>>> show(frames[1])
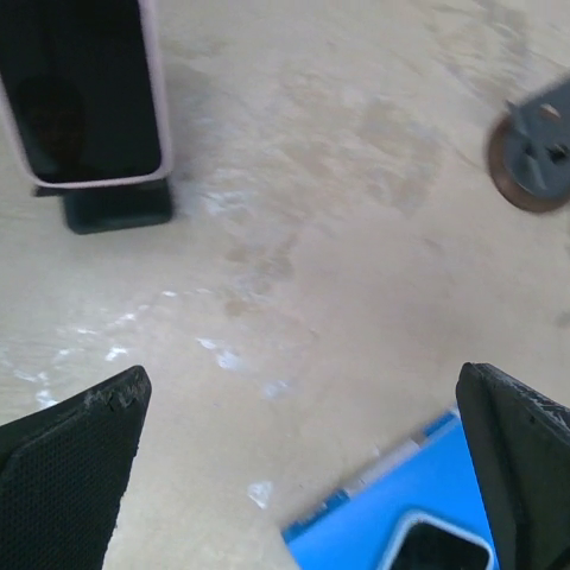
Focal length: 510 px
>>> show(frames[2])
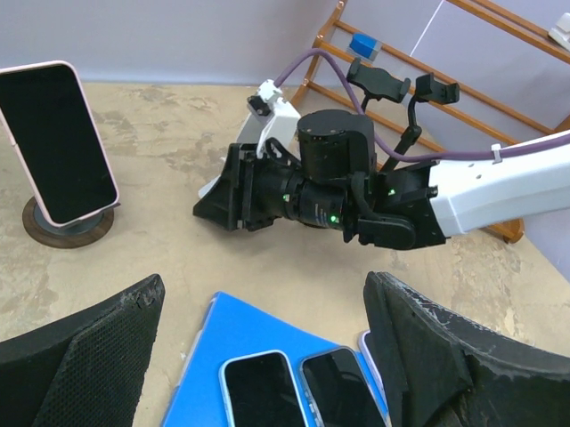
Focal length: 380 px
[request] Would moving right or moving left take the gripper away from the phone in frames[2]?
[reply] right
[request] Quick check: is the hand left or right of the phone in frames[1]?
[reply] right
